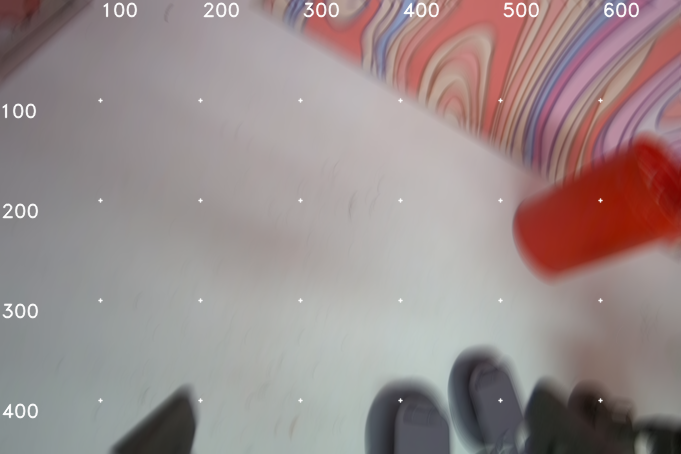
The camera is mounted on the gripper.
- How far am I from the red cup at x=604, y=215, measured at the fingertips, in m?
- The gap between the jaw tips and the red cup at x=604, y=215 is about 0.385 m.
